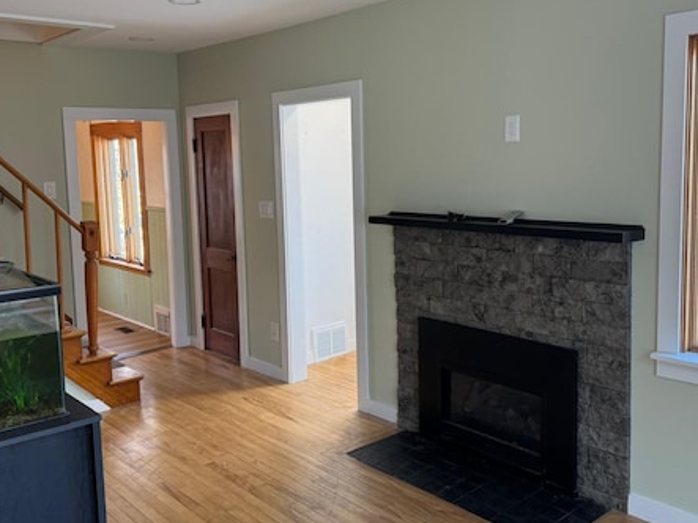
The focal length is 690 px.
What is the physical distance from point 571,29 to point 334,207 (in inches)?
105

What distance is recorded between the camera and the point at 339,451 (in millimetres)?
3858

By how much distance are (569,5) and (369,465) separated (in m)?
2.46

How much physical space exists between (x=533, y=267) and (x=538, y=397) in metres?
0.65

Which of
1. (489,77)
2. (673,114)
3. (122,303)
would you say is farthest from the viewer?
(122,303)

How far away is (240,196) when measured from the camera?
5231 millimetres

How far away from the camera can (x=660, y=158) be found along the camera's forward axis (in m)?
2.77

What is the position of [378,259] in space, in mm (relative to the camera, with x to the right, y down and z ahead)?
(181, -16, 4163)

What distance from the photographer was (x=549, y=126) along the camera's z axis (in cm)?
316

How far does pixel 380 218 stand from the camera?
13.0 feet

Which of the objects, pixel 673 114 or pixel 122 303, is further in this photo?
pixel 122 303

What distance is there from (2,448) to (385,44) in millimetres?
2791

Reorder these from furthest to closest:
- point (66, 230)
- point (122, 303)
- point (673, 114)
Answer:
point (122, 303) → point (66, 230) → point (673, 114)

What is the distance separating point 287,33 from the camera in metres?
4.58

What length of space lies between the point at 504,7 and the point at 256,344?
3155 millimetres

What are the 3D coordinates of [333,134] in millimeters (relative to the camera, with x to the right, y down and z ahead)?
(-119, -970, 5264)

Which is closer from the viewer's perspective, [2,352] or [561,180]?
[2,352]

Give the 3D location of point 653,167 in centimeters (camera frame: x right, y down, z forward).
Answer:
(126, -39, 281)

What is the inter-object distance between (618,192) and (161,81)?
401cm

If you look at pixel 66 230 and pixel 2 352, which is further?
pixel 66 230

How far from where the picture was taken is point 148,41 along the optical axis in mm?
5068

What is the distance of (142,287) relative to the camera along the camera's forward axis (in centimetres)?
685

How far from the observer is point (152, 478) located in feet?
11.9
